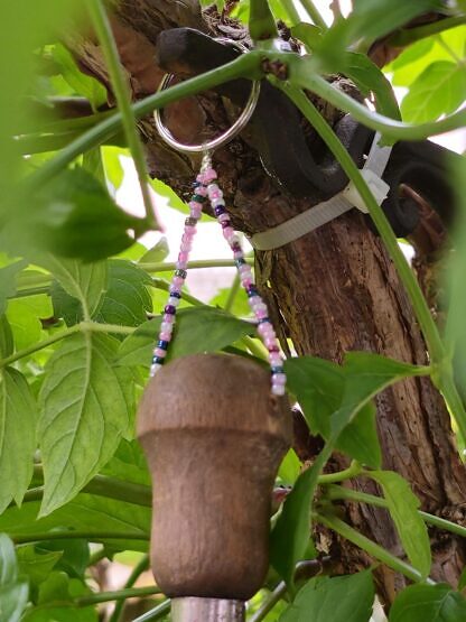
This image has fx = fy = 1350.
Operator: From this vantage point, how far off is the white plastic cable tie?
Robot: Around 423 mm.
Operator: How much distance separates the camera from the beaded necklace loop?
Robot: The depth is 366 mm.
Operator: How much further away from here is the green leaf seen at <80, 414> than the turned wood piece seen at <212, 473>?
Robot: Depth difference is 85 mm.
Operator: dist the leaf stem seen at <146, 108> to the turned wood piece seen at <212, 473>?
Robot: Just about 92 mm.
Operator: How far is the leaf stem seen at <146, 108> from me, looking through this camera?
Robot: The leaf stem seen at <146, 108> sits about 332 mm away.
